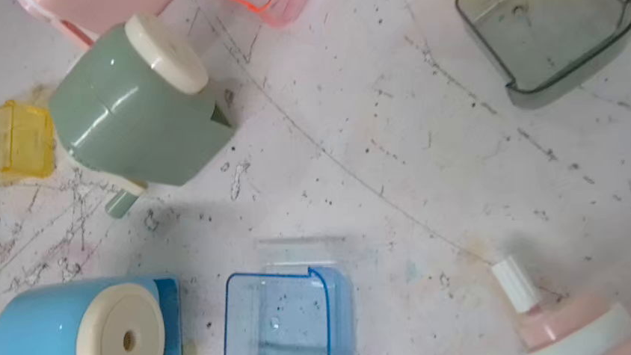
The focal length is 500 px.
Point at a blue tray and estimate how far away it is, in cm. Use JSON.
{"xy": [287, 336], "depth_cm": 26.3}
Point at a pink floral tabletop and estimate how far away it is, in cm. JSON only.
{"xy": [432, 169], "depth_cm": 24.7}
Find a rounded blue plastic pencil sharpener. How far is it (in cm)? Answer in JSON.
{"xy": [74, 347], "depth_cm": 21.7}
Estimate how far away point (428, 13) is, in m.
0.26
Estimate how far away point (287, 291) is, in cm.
26.8
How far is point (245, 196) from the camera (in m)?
0.29
